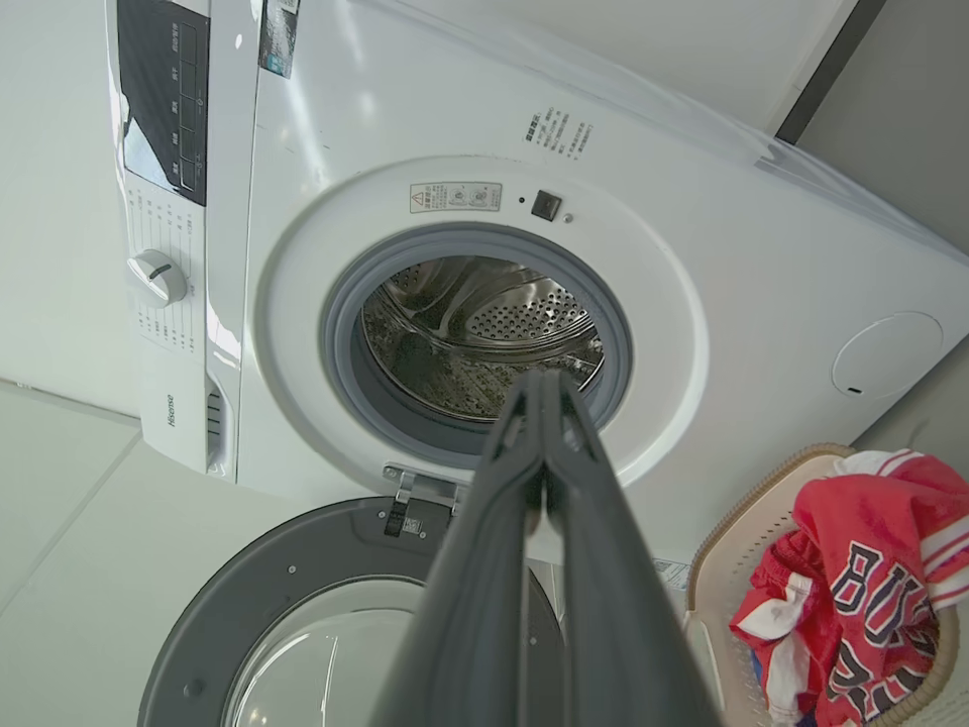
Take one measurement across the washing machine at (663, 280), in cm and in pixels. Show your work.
Real size ~ 84.5 cm
Edges: (134, 339), (955, 248)
Size in pixels = sqrt((955 - 134)**2 + (339 - 248)**2) = 826 px
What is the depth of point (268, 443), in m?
0.609
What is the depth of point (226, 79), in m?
0.368
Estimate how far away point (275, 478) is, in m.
0.646
